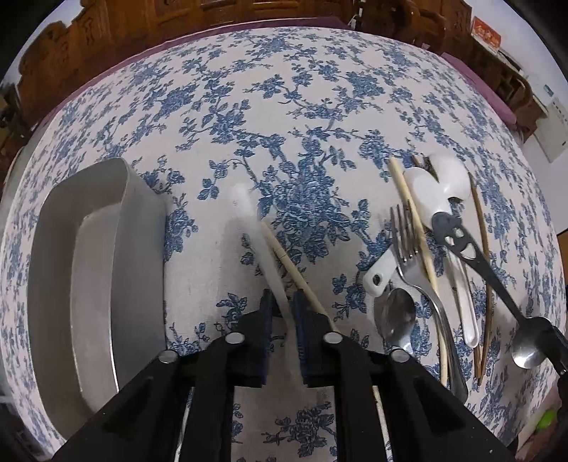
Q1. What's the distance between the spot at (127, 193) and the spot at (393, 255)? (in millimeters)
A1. 169 millimetres

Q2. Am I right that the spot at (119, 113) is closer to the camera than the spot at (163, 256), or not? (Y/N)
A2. N

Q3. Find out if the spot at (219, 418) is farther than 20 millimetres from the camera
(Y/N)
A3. Y

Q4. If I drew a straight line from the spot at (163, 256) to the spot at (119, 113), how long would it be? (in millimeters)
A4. 249 millimetres

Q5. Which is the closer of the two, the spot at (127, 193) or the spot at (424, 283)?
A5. The spot at (127, 193)

